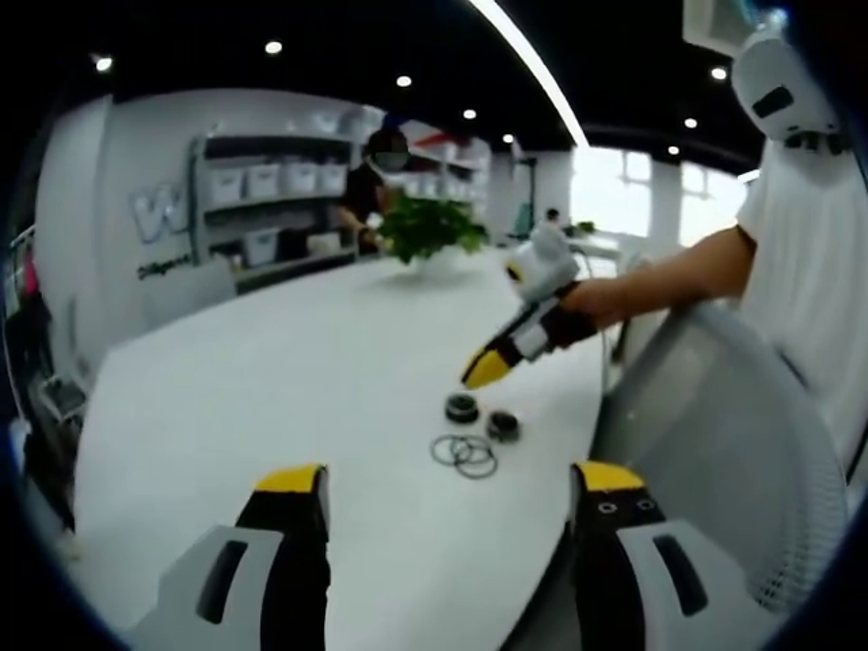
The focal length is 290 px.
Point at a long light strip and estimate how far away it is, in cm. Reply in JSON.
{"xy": [559, 102], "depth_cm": 245.4}
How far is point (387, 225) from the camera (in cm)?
89.0
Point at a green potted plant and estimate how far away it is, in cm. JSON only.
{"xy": [423, 227], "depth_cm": 86.7}
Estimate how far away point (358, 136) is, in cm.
220.3
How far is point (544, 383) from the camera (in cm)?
41.1
